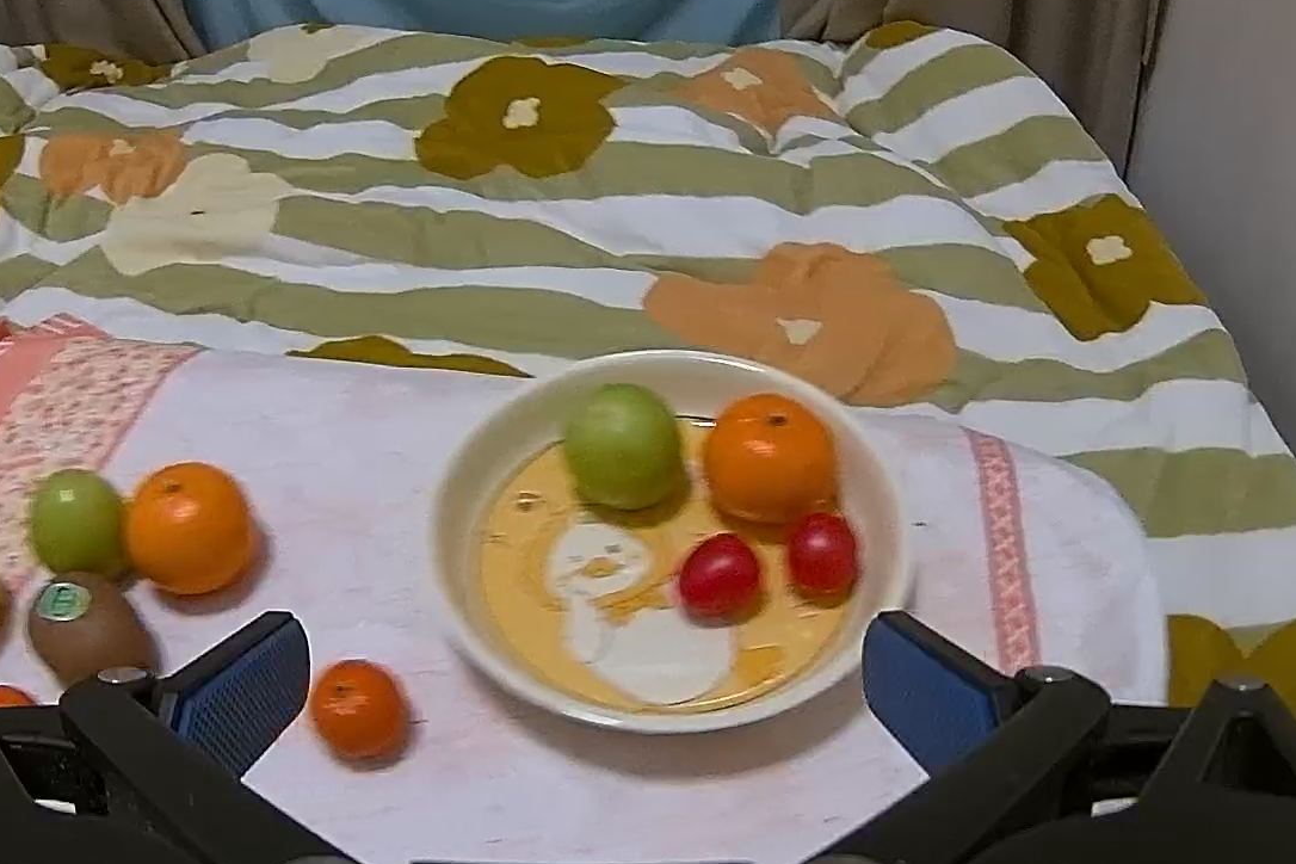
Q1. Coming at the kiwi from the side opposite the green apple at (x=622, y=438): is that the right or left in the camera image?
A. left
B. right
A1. A.

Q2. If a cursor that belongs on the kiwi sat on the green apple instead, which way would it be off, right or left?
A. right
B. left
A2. A.

